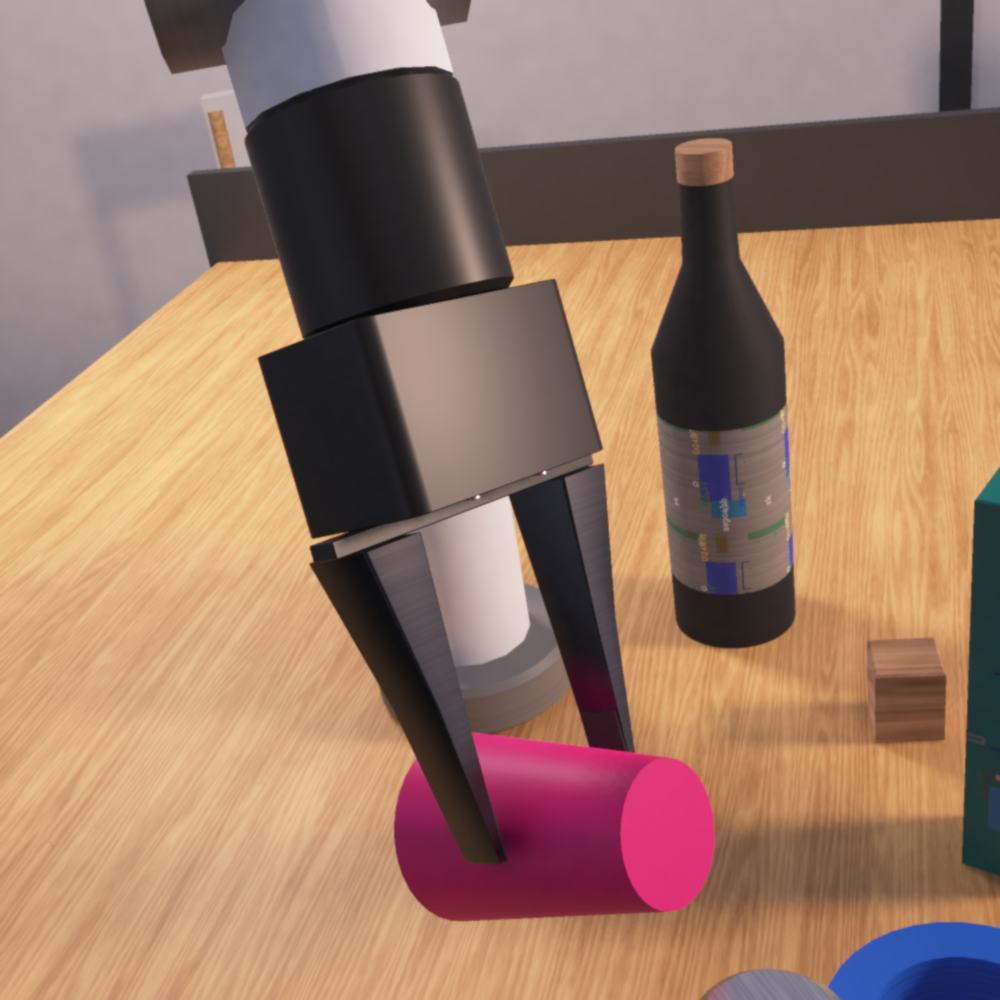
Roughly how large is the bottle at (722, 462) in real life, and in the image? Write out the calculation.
Physical size ≈ 30.6 cm
Opposite edges: (708, 138), (731, 648)
Apparent size = √((731 − 708)² + (648 − 138)²) = 511 px
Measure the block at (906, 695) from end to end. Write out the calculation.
Physical size ≈ 5.4 cm
Opposite edges: (906, 639), (906, 740)
Apparent size = 740 − 639 = 101 px
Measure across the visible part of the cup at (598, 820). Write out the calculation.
Physical size ≈ 11.3 cm
Opposite edges: (394, 830), (712, 815)
Apparent size = √((712 − 394)² + (830 − 815)²) = 318 px
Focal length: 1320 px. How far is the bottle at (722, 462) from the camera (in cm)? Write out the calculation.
Depth = focal length × physical size / apparent size = 1320 × 30.6 / 511 = 79.0 cm
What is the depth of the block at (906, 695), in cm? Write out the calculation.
Depth = focal length × physical size / apparent size = 1320 × 5.4 / 101 = 70.6 cm
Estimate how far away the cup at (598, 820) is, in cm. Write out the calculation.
Depth = focal length × physical size / apparent size = 1320 × 11.3 / 318 = 46.9 cm
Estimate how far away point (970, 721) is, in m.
0.593
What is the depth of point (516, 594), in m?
0.777
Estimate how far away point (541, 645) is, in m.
0.785
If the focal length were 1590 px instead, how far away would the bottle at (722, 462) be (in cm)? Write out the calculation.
Depth = focal length × physical size / apparent size = 1590 × 30.6 / 511 = 95.2 cm
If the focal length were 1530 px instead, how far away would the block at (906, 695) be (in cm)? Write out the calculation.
Depth = focal length × physical size / apparent size = 1530 × 5.4 / 101 = 81.8 cm
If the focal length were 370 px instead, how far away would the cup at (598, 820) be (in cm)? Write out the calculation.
Depth = focal length × physical size / apparent size = 370 × 11.3 / 318 = 13.1 cm
